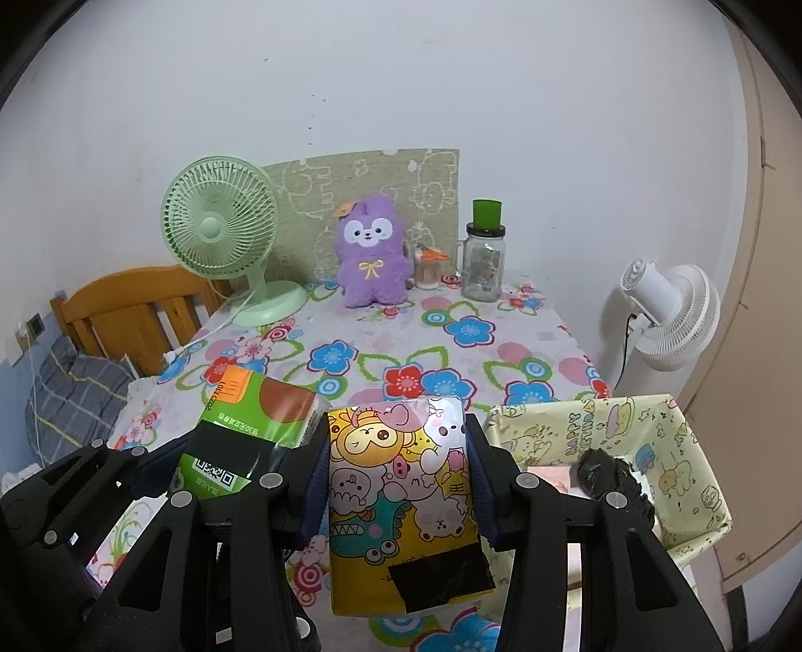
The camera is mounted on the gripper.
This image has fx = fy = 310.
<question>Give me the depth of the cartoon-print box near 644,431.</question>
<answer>About 0.224 m.</answer>
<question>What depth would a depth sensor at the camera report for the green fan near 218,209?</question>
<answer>About 0.377 m.</answer>
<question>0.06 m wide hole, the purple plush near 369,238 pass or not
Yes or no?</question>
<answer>No.</answer>
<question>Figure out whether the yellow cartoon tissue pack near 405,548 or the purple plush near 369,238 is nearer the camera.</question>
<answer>The yellow cartoon tissue pack.</answer>
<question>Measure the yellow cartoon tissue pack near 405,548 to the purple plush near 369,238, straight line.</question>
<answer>About 0.530 m.</answer>
